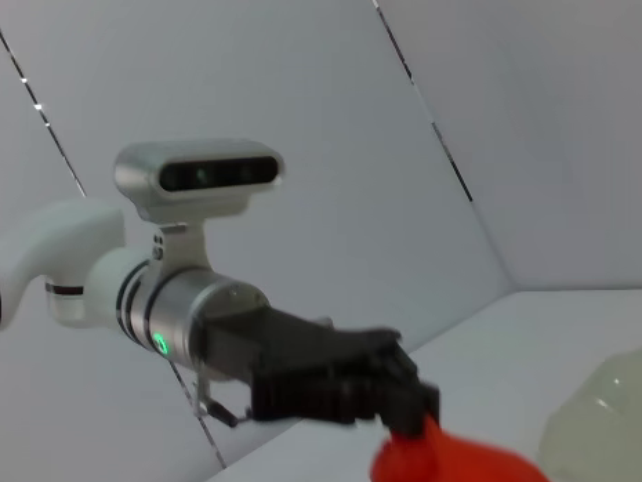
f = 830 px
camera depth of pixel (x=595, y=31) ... 0.714 m
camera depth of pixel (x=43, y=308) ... 0.877 m
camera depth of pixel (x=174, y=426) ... 0.916 m
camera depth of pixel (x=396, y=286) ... 0.994 m
